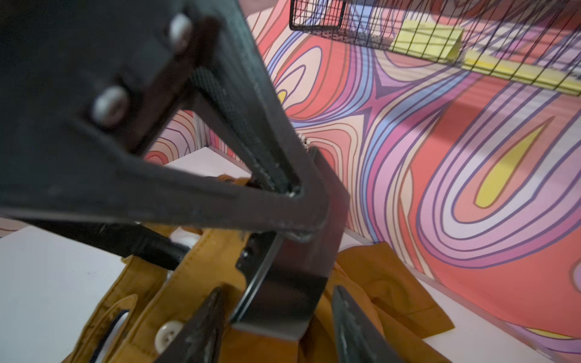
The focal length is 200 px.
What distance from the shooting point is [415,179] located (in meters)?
0.41

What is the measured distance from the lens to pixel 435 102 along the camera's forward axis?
34.9 cm

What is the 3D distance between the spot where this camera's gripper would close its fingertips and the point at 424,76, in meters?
0.41

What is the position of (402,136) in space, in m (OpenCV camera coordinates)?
(0.239, -0.082, 0.399)

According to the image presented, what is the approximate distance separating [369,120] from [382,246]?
0.916 feet

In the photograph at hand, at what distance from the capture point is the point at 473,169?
353 mm

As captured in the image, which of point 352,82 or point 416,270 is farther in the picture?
point 416,270

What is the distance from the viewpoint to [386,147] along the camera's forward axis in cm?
42.3

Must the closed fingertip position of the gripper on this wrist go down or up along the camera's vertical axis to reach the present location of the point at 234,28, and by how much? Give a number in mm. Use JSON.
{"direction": "up", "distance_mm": 88}

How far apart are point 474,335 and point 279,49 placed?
0.66 m

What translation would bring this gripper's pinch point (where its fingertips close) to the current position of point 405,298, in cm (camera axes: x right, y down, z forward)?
(24.6, 16.5, 30.4)

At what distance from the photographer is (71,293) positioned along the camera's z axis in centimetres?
34.4

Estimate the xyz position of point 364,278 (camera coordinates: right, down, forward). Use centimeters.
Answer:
(17.5, 19.0, 42.4)

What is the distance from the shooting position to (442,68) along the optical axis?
0.33 metres

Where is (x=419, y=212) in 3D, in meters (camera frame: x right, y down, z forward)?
(0.297, 0.061, 0.432)

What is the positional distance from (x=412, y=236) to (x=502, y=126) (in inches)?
9.79

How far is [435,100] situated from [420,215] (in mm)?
218

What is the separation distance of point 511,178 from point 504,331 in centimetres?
28.7

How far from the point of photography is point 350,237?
1.662 feet

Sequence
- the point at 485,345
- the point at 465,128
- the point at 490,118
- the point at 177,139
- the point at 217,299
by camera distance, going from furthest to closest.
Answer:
1. the point at 177,139
2. the point at 485,345
3. the point at 465,128
4. the point at 490,118
5. the point at 217,299

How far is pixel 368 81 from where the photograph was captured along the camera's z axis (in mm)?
394

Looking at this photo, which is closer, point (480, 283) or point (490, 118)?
point (490, 118)

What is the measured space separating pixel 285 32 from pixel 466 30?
12.44 inches

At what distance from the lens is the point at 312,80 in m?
0.45

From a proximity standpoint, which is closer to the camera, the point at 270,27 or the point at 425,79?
the point at 425,79

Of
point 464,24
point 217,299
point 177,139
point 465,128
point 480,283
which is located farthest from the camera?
point 177,139

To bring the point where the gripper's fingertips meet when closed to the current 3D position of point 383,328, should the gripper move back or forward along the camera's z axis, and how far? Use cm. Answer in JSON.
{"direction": "forward", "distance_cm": 20.8}
